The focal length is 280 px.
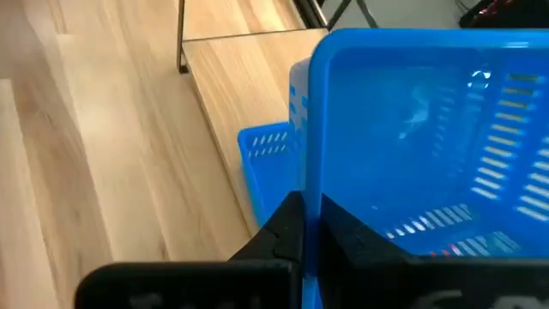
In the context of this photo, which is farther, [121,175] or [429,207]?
[121,175]

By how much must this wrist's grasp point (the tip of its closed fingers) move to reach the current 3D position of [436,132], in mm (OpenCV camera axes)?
(82, -32, 54)

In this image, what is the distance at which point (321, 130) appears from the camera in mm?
76

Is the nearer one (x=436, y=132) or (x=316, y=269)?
(x=316, y=269)

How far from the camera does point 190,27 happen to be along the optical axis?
0.344 meters

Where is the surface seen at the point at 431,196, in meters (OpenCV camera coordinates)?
(0.095, 0.025, 0.175)

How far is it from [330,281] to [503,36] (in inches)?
3.18

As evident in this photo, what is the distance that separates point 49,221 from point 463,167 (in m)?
0.318

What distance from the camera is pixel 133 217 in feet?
0.837

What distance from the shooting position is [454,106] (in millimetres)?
159

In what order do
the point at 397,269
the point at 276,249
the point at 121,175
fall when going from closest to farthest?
the point at 397,269 < the point at 276,249 < the point at 121,175

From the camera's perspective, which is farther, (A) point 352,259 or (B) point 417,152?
(B) point 417,152

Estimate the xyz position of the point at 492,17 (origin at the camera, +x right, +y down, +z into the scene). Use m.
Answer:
(1.584, -1.028, 2.051)

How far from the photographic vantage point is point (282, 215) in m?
0.082

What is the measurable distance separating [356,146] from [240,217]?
0.171 meters

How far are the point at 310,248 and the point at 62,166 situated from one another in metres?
0.264

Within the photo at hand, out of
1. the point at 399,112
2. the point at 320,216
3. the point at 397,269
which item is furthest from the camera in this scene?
the point at 399,112

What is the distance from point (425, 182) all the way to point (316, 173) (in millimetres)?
123

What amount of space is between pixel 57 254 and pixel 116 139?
11.0cm

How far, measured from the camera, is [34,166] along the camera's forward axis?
241 mm

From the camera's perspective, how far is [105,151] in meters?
0.265

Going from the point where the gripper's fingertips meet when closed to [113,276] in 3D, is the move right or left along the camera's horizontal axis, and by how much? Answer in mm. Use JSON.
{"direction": "left", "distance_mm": 31}

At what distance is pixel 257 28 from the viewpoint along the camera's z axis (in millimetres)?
380

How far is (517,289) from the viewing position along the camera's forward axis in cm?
3.5

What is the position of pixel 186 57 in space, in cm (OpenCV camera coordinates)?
(-9.4, -9.8, 27.8)

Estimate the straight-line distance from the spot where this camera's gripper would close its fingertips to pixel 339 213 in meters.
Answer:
0.027

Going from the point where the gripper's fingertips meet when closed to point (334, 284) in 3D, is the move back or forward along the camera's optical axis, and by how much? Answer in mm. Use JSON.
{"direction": "back", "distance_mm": 41}
